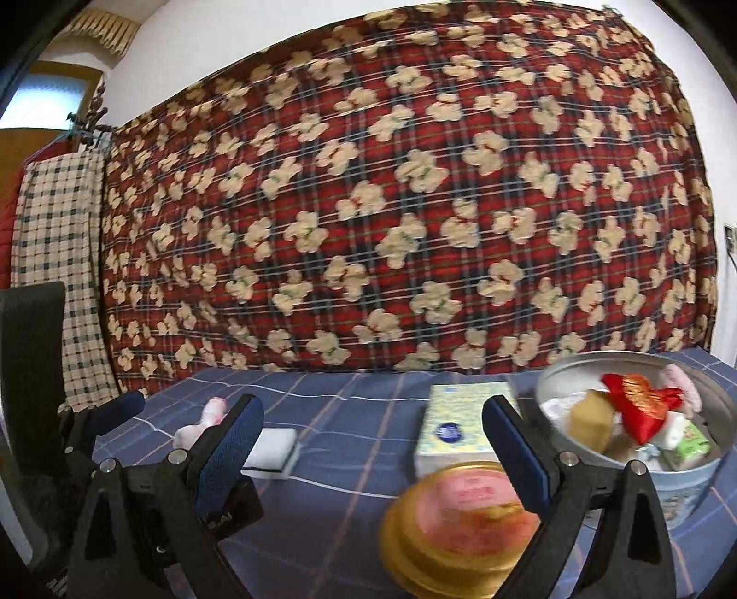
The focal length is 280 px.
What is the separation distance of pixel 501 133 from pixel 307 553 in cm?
56.0

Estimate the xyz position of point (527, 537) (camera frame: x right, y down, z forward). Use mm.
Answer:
(83, 118, 99)

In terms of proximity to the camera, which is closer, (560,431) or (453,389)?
(560,431)

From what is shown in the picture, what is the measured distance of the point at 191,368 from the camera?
2.041 feet

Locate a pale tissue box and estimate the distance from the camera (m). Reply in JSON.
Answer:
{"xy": [456, 424], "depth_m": 0.227}

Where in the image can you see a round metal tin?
(691, 479)

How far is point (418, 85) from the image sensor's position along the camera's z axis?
1.220ft

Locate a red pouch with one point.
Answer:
(638, 406)

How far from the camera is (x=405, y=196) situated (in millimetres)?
400

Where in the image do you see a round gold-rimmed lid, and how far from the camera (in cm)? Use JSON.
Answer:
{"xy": [456, 521], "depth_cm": 12.6}

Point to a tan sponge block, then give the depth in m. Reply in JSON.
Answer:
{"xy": [592, 426], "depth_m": 0.166}

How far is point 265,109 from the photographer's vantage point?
1.404 ft

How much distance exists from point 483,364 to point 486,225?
0.232m

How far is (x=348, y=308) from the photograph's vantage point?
1.524ft

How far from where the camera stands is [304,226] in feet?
1.446

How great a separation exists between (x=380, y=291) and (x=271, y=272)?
7.79 inches

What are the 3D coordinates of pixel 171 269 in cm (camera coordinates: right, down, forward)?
(-46.8, -11.1, 53.3)

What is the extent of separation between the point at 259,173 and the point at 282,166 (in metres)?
0.050

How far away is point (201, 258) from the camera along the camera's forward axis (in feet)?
1.650

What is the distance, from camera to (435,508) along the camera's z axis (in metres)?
0.139

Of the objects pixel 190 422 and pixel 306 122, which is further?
pixel 306 122

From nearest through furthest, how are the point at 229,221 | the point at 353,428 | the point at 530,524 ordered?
the point at 530,524, the point at 353,428, the point at 229,221
